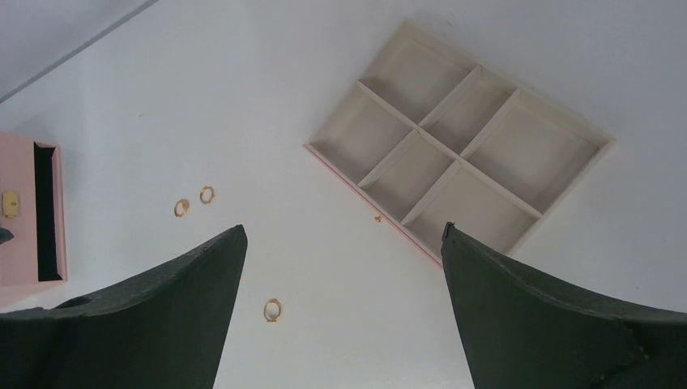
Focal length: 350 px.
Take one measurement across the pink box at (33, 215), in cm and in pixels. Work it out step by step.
Physical size ≈ 23.3 cm
Endpoints: (33, 140), (33, 293)
Size in pixels = 293 - 140 = 153 px
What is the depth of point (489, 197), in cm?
31.4
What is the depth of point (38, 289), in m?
0.508
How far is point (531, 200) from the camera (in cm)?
30.1
